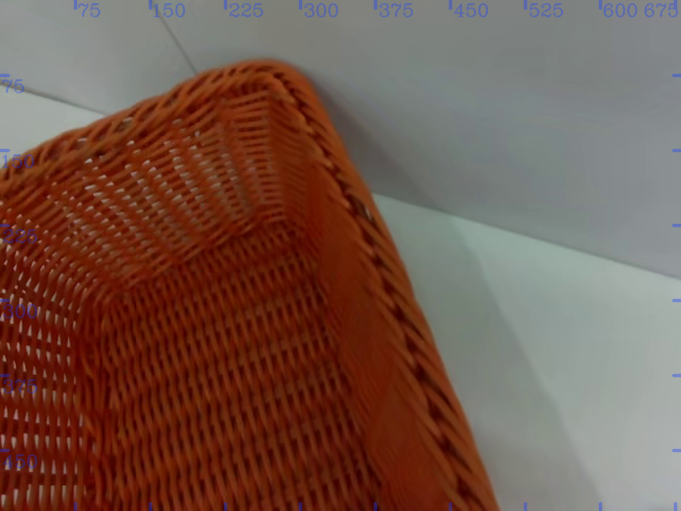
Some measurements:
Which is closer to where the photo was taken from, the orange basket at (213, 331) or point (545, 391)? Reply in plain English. Point (545, 391) is closest.
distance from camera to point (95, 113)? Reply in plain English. 0.483 m, roughly.
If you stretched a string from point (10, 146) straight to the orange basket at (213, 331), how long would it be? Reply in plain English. It comes to 0.268 m.
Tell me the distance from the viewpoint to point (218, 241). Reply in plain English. Maybe 0.366 m.
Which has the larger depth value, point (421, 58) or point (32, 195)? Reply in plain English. Looks like point (32, 195).
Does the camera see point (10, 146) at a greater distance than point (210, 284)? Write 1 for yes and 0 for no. 1
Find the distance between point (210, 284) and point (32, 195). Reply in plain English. Somewhere around 0.098 m.
